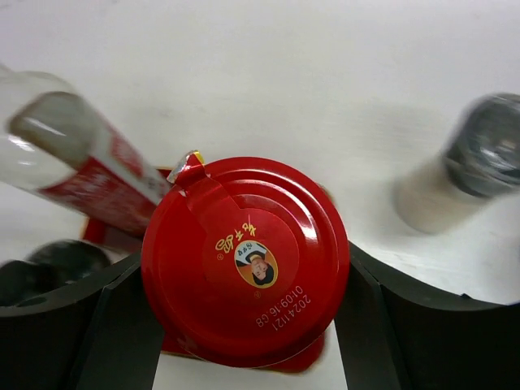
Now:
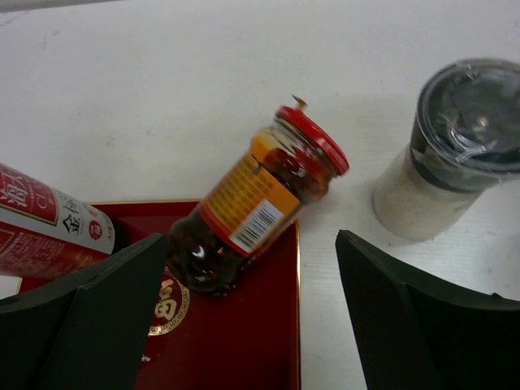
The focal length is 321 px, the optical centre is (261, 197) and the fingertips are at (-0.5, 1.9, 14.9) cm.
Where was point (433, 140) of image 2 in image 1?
[470, 153]
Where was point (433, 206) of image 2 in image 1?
[451, 206]
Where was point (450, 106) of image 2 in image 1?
[485, 129]
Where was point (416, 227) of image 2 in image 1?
[432, 222]
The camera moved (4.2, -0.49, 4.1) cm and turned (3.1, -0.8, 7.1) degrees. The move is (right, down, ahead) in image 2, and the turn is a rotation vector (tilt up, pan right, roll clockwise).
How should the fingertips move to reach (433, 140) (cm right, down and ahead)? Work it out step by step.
In image 1: (470, 153)
Lens distortion: small
With the camera's turn undone = (470, 153) rotated by (-3.1, 0.8, -7.1) degrees = (469, 144)
Shift in x = 469 - 433 = 36 px
Pixels from centre = 469 - 261 = 208 px
Depth = (focal length × move right - pixels from centre × move ahead) / shift = (321 × 4.2 - 208 × 4.1) / 36 = (1348.2 - 852.8) / 36 = 495.4 / 36 = 13.8 cm
Right of the camera = (x - centre x) × depth / focal length = (433 - 261) × 13.8 / 321 = 7.4 cm
Down from the camera = (y - centre y) × depth / focal length = (140 - 197) × 13.8 / 321 = -2.5 cm
From the fingertips = (right, down, depth) - fingertips = (7.4, -2.5, 13.8) - (-0.5, 1.9, 14.9) = (7.9, -4.4, -1.1) cm
Between the fingers? no
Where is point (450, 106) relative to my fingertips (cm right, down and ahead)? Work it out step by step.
In image 1: (485, 129)
Lens distortion: small
With the camera's turn undone = (485, 129) rotated by (-3.1, 0.8, -7.1) degrees = (480, 119)
Shift in x = 480 - 450 = 30 px
Pixels from centre = 480 - 261 = 219 px
Depth = (focal length × move right - pixels from centre × move ahead) / shift = (321 × 4.2 - 219 × 4.1) / 30 = (1348.2 - 897.9) / 30 = 450.3 / 30 = 15.0 cm
Right of the camera = (x - centre x) × depth / focal length = (450 - 261) × 15.0 / 321 = 8.8 cm
Down from the camera = (y - centre y) × depth / focal length = (106 - 197) × 15.0 / 321 = -4.3 cm
From the fingertips = (right, down, depth) - fingertips = (8.8, -4.3, 15.0) - (-0.5, 1.9, 14.9) = (9.3, -6.2, 0.1) cm
Between the fingers? no
